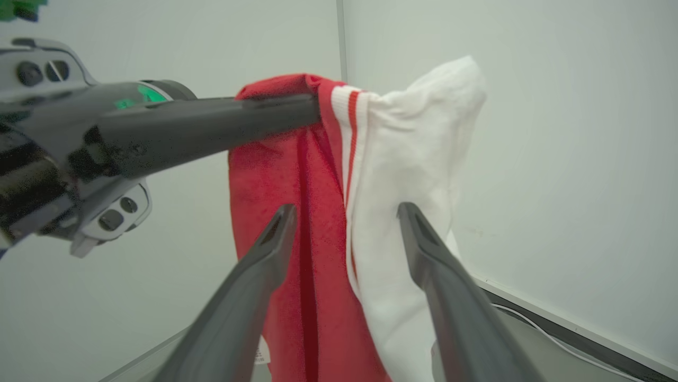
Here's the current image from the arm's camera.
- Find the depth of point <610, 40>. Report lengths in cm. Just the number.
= 34.9
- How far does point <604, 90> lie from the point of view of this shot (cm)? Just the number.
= 37.2
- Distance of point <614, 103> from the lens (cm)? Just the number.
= 36.7
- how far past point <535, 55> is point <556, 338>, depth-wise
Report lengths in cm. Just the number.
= 8.2
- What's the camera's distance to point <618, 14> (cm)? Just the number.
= 33.5
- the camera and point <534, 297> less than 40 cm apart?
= no
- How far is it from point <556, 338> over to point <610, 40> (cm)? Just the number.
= 53.4
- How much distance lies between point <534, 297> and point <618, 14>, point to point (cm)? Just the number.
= 51.2
